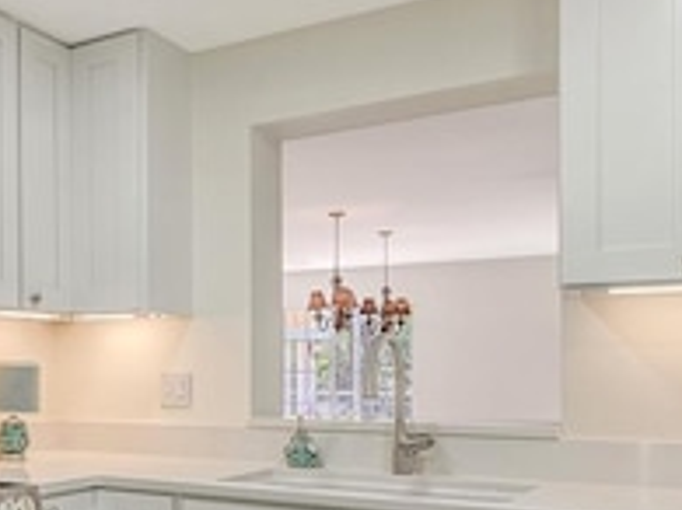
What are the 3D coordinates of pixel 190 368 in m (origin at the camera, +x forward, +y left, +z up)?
(3.34, 0.54, -0.40)

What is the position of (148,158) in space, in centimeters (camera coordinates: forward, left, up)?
(317, 65, 32)

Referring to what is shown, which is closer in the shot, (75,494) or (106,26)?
(75,494)

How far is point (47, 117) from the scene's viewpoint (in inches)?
121

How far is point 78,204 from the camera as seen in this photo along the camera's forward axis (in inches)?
124

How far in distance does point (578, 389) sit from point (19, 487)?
5.26ft

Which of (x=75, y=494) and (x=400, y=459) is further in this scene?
(x=400, y=459)

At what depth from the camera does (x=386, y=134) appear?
16.6 feet

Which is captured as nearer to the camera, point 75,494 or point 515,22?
point 75,494

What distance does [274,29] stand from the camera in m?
3.33

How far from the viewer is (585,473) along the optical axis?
2.91 metres

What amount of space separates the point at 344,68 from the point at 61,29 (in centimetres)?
93

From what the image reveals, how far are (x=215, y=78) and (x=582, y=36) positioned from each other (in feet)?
4.13

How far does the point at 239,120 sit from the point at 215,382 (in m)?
0.92

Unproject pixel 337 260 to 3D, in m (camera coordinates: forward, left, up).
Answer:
(9.79, 0.12, -0.07)

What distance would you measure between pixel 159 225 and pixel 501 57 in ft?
3.70

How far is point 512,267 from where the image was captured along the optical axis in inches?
429

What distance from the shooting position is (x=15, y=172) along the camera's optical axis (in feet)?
9.45

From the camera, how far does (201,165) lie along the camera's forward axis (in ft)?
11.3

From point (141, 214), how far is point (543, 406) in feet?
26.6

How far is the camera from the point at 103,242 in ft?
10.3
